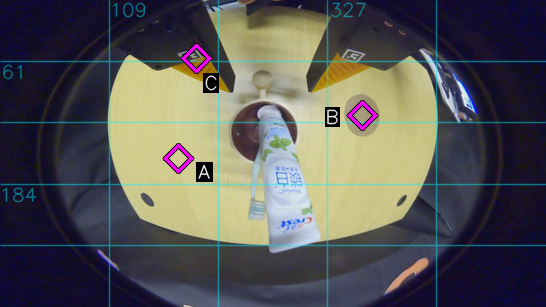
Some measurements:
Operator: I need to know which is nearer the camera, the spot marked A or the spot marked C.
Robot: spot marked C
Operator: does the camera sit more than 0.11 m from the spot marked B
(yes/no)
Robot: Yes
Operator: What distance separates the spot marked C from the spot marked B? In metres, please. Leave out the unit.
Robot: 0.300
